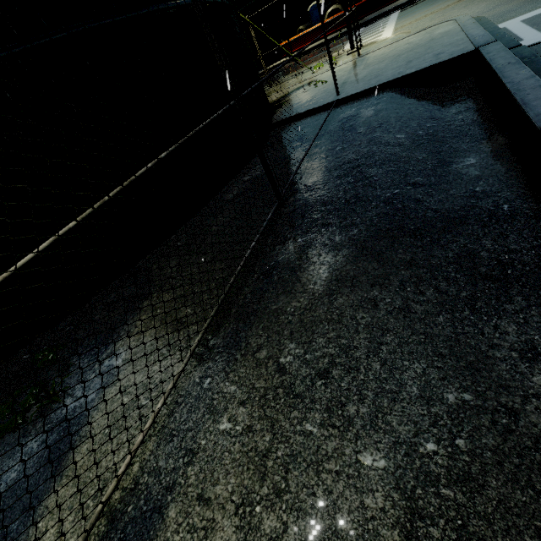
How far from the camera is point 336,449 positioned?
1.61 meters

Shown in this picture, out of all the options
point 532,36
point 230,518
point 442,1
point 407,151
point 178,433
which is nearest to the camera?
point 230,518

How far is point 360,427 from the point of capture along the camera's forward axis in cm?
167

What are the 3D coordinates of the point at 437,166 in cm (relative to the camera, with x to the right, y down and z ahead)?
(227, -141, 369)

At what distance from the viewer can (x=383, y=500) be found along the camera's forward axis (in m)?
1.41

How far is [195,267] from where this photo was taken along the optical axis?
378 centimetres

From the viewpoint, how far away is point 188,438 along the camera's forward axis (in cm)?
199

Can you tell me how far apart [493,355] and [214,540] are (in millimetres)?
2110

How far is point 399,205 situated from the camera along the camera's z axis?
10.2 ft

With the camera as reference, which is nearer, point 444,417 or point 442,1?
point 444,417

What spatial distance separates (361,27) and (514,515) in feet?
92.2

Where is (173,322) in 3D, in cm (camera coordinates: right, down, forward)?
(-110, 59, 307)

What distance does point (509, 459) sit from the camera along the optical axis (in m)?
1.45

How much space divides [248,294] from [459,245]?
210 centimetres

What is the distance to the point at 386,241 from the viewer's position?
2752 millimetres

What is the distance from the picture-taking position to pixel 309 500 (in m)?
1.46

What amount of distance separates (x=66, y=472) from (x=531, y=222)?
4557 millimetres

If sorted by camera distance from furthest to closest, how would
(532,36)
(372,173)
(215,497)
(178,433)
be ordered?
1. (532,36)
2. (372,173)
3. (178,433)
4. (215,497)

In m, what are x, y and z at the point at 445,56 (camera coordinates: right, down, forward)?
(3.81, -4.67, 5.90)

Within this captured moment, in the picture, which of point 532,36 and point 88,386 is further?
point 532,36

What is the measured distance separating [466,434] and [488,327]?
0.84 meters

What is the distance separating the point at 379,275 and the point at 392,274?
11 cm

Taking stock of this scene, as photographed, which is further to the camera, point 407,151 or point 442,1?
point 442,1
